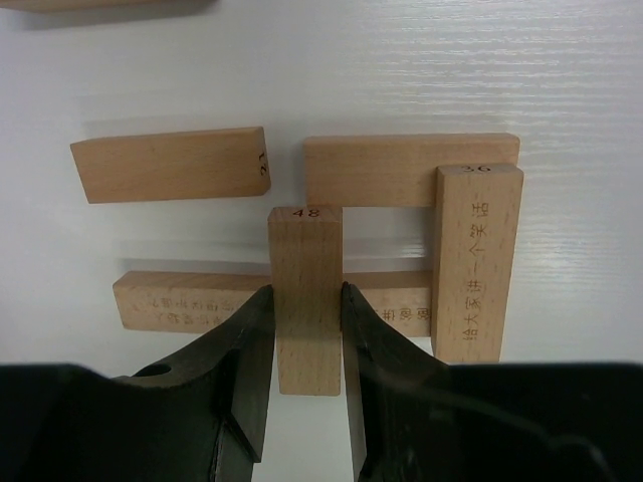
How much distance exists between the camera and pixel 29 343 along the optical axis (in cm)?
21.9

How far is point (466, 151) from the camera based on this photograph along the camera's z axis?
0.446ft

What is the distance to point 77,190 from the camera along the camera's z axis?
176mm

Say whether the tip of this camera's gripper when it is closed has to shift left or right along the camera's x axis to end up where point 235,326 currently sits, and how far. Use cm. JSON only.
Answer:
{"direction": "left", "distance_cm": 1.7}

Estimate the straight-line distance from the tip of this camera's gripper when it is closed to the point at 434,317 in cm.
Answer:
4.9

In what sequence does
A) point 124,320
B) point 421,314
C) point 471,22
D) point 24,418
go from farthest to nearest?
point 124,320
point 421,314
point 471,22
point 24,418

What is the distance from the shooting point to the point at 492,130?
145mm

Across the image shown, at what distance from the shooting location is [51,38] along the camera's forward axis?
0.497 feet

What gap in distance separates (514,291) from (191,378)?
14.8 cm

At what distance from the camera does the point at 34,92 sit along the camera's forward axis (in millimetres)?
161

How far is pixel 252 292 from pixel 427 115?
0.329 ft

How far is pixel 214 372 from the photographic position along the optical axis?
7.1 cm

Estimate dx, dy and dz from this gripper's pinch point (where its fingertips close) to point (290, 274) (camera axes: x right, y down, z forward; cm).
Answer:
(-0.6, -0.9, -1.3)

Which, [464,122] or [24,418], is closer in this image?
[24,418]

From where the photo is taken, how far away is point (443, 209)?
131 millimetres

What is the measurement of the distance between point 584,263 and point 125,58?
20.0cm

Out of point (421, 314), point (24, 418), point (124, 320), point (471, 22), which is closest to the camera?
point (24, 418)

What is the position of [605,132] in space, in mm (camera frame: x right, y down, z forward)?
(101, -40, 141)

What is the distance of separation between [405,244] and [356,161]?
0.045 meters

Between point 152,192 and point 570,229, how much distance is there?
6.57 inches

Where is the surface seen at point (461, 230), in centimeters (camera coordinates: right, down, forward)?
(4.6, -0.4, 13.2)

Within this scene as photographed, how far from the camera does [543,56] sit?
0.439 feet

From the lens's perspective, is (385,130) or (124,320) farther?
(124,320)

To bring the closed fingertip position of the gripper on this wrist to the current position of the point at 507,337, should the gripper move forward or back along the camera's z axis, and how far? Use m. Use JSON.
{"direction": "forward", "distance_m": 0.030}

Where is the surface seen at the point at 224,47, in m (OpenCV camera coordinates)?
(-0.036, -0.072, 0.145)

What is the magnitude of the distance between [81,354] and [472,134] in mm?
226

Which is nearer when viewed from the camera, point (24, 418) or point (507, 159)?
point (24, 418)
